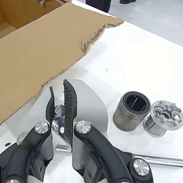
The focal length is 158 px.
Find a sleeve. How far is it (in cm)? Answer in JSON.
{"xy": [131, 110], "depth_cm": 25.6}
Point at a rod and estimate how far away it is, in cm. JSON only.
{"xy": [159, 161], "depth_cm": 26.3}
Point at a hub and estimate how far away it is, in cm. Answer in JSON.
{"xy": [162, 117], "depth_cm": 26.0}
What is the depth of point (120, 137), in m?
0.301
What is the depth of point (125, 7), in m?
1.920
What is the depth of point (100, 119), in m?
0.092
